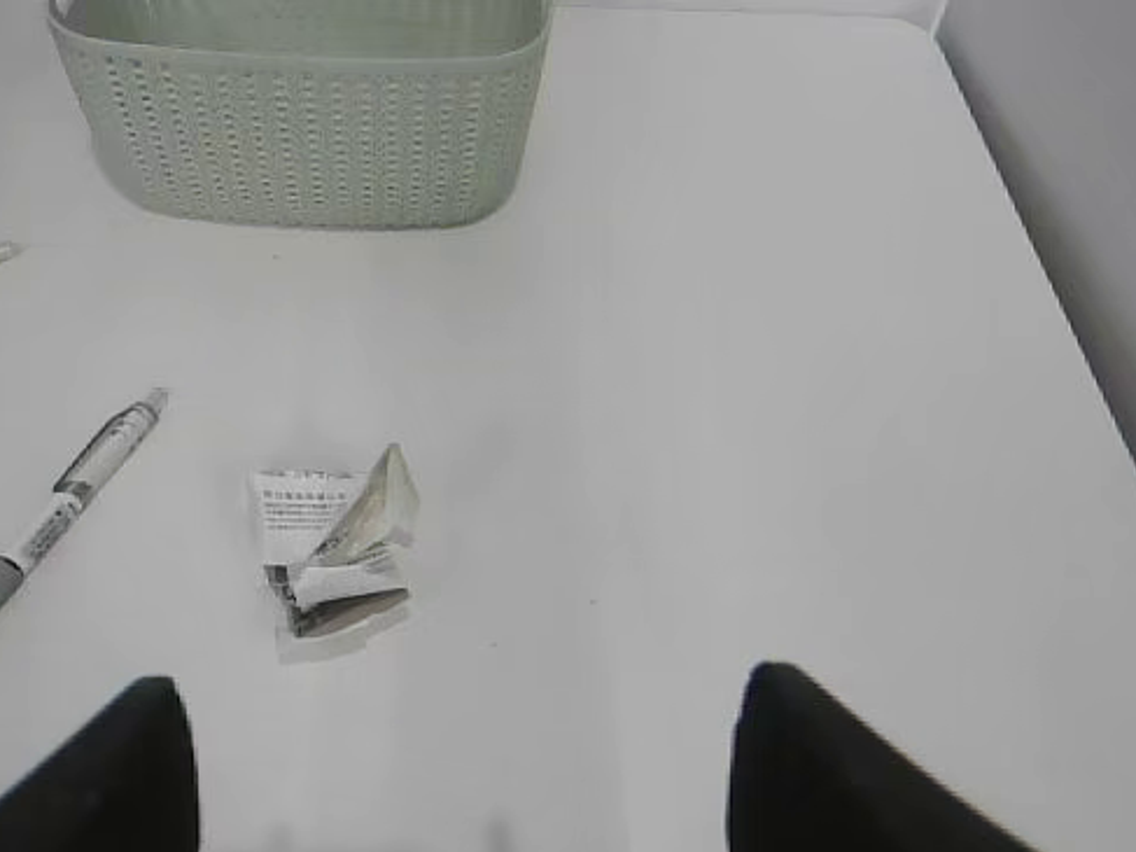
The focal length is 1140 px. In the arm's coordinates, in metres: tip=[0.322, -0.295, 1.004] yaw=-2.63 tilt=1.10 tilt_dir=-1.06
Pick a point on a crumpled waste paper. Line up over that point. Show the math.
Crumpled waste paper: pixel (332, 554)
Going straight down, the gripper lands: below the picture
Offset right in the picture ≈ -0.042 m
Offset up in the picture ≈ 0.178 m
Picture right, in the arm's axes = (cos(yaw), sin(yaw)) = (cos(-2.63), sin(-2.63)) = (-0.872, -0.490)
Picture up, in the arm's axes = (-sin(yaw), cos(yaw)) = (0.490, -0.872)
Move = offset right × picture right + offset up × picture up = -0.042 × (-0.872, -0.490) + 0.178 × (0.490, -0.872) = (0.124, -0.135) m
Target = tip + move = (0.322, -0.295) + (0.124, -0.135) = (0.446, -0.430) m
Length of the move = √(0.124² + (-0.135)²) = 0.183 m
Already lined up (within 0.02 m)? 0.183 ≥ 0.02, so no
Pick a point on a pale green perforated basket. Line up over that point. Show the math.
Pale green perforated basket: pixel (304, 115)
Going straight down, the gripper lands: below the picture
Offset right in the picture ≈ -0.060 m
Offset up in the picture ≈ 0.364 m
Picture right, in the arm's axes = (cos(yaw), sin(yaw)) = (cos(-2.63), sin(-2.63)) = (-0.872, -0.490)
Picture up, in the arm's axes = (-sin(yaw), cos(yaw)) = (0.490, -0.872)
Move = offset right × picture right + offset up × picture up = -0.060 × (-0.872, -0.490) + 0.364 × (0.490, -0.872) = (0.231, -0.288) m
Target = tip + move = (0.322, -0.295) + (0.231, -0.288) = (0.553, -0.583) m
Length of the move = √(0.231² + (-0.288)²) = 0.369 m
Already lined up (within 0.02 m)? 0.369 ≥ 0.02, so no
